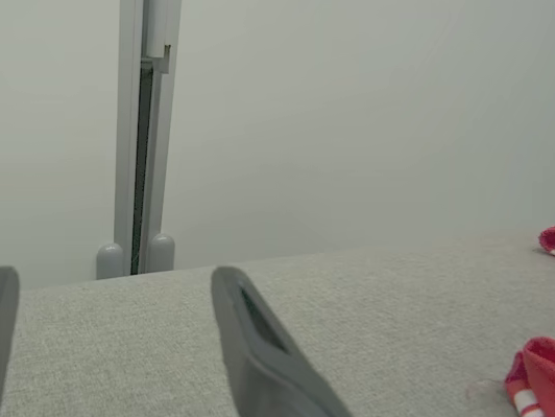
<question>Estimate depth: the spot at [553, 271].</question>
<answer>Measured from the camera, the spot at [553, 271] is 49.0 centimetres away.</answer>
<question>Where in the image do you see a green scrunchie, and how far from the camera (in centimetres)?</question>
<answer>I can't spot any green scrunchie.</answer>
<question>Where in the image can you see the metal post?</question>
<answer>[144, 84]</answer>
